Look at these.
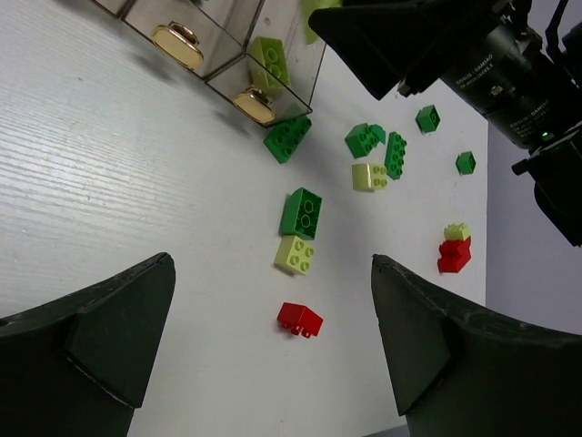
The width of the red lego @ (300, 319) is 1.2 inches.
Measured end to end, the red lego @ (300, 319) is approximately 1.7 inches.
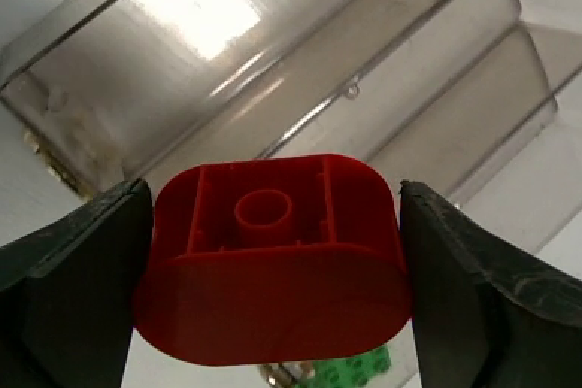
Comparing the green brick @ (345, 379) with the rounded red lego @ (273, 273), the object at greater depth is the green brick.
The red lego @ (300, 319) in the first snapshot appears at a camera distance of 13.6 inches.
